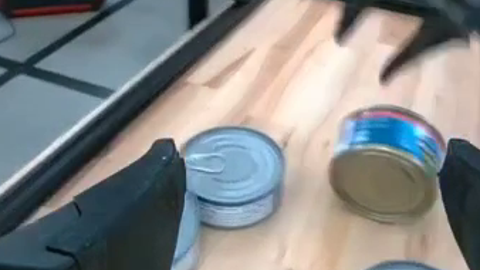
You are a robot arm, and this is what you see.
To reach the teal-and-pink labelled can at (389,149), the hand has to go right.
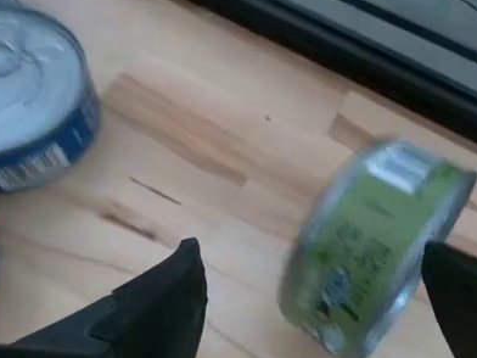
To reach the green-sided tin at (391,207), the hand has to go right.
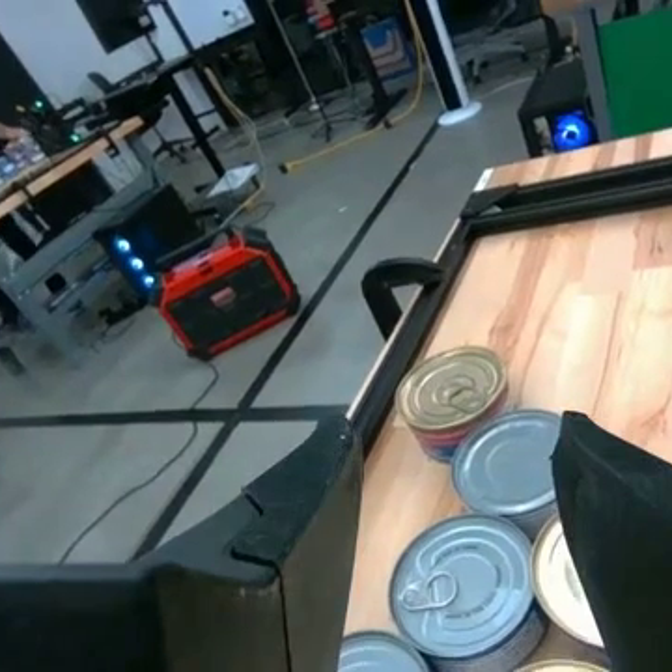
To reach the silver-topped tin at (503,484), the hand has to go right.
